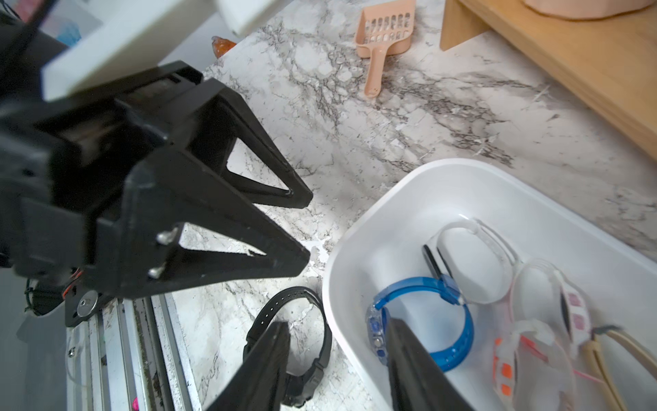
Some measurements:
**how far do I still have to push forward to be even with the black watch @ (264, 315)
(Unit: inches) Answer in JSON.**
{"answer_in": 3.5}

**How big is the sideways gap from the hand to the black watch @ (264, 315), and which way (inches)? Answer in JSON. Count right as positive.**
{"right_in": -2.5}

